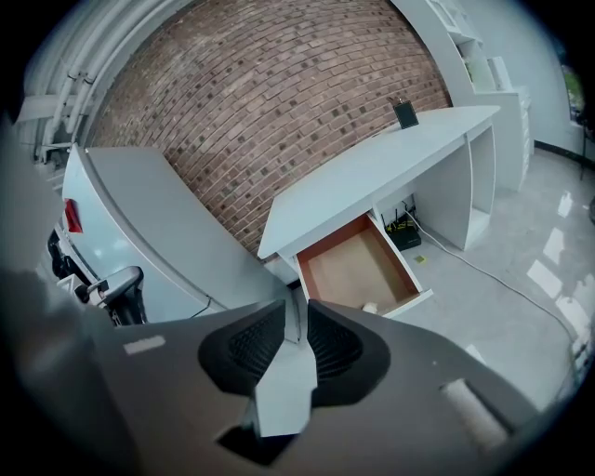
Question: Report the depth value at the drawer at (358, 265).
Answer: 474 millimetres

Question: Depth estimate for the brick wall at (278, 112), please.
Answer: 671 millimetres

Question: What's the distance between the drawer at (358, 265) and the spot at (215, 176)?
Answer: 950 millimetres

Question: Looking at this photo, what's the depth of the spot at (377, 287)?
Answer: 408 millimetres

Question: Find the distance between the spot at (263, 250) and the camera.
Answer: 387 millimetres

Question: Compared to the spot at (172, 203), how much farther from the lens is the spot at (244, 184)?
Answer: 289 millimetres

